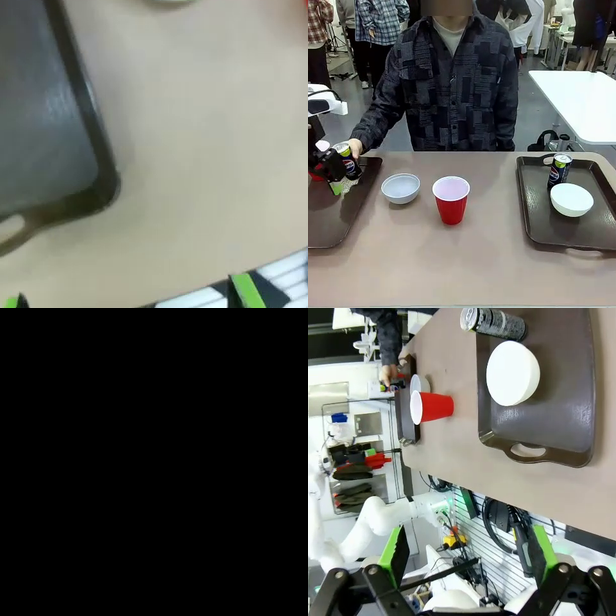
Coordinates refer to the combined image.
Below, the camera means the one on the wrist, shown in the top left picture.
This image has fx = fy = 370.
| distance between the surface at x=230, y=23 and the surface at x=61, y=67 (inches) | 7 |
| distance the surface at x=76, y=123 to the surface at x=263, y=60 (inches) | 8 |
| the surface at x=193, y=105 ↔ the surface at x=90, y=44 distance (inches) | 4 |
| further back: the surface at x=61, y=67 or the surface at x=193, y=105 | surface at x=193, y=105 |
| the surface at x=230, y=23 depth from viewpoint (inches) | 13 |
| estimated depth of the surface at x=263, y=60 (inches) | 14 |
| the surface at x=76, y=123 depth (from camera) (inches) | 12 |
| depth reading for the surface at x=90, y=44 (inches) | 13 |
